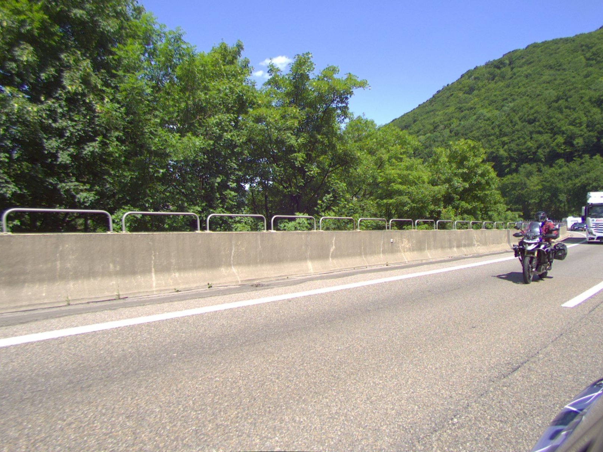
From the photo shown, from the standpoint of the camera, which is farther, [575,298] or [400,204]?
[400,204]

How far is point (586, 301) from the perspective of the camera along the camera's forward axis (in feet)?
24.3

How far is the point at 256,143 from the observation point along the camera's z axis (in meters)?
17.9

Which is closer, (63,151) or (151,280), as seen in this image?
(151,280)

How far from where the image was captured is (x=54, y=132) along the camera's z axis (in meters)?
10.4

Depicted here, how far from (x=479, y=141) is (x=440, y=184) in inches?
226

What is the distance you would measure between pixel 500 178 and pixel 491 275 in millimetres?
25027

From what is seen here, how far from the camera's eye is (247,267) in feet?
29.6

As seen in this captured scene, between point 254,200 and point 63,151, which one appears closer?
point 63,151

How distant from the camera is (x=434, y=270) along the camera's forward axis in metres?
12.0

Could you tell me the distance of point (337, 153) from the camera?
64.5 ft

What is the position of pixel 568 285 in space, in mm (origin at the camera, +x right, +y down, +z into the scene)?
(6216, 1346, 9212)

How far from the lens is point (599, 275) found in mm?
11204

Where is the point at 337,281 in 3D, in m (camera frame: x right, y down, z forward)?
(0.88, 1.33, 9.39)

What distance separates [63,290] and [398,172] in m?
23.1

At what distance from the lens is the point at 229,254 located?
8.67 meters

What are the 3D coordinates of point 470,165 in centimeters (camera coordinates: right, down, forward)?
(1394, -479, 3193)

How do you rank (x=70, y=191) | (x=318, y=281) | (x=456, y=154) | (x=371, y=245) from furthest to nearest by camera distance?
(x=456, y=154) > (x=371, y=245) > (x=70, y=191) > (x=318, y=281)

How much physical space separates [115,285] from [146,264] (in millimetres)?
715

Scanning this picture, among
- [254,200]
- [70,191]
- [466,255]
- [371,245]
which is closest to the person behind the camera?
[70,191]

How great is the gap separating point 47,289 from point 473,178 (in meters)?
33.7

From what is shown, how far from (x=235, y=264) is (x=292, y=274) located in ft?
5.72

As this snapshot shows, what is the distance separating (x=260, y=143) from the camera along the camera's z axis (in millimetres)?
18405
